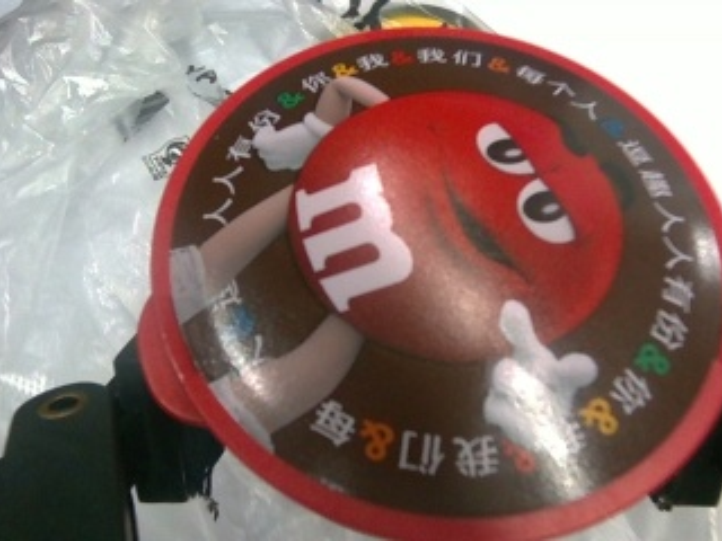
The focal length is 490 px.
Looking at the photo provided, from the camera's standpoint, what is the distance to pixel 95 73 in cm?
18.7

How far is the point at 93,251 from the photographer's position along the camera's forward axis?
18.0 cm

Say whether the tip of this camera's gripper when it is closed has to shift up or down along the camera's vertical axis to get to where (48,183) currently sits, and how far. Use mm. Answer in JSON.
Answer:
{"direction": "up", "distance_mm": 36}

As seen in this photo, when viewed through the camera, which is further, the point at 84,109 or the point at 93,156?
the point at 93,156

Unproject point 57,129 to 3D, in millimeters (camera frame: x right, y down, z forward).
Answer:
(-108, -50, 174)

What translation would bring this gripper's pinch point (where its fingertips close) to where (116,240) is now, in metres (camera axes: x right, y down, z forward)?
(-0.100, -0.018, 0.070)

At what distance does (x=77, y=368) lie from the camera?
162 mm

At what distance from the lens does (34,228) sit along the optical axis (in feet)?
0.524

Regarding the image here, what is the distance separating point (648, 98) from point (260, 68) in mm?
197

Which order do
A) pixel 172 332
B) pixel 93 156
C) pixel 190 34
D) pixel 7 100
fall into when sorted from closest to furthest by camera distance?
1. pixel 172 332
2. pixel 7 100
3. pixel 93 156
4. pixel 190 34

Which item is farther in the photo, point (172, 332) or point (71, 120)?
point (71, 120)

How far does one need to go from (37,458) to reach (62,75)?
0.568 feet

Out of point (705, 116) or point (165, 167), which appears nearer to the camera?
point (165, 167)

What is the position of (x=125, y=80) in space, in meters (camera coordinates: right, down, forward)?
(-0.093, -0.075, 0.192)

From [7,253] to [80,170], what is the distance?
0.061 meters

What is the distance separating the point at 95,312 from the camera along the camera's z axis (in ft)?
0.559

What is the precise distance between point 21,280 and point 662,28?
33.4cm

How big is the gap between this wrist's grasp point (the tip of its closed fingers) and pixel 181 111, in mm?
149

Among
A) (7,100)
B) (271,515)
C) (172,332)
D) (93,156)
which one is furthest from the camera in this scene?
(93,156)

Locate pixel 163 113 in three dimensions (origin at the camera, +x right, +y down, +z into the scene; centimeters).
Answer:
(-8.5, -6.7, 21.0)

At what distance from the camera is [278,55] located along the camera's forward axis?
24.6cm

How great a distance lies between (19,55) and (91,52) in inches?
0.95

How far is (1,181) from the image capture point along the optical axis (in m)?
0.160

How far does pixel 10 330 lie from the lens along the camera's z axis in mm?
137

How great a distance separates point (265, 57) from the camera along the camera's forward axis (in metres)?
0.246

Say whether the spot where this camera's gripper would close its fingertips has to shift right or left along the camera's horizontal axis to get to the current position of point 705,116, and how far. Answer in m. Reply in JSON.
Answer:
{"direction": "right", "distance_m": 0.164}

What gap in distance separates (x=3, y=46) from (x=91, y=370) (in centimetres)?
12.5
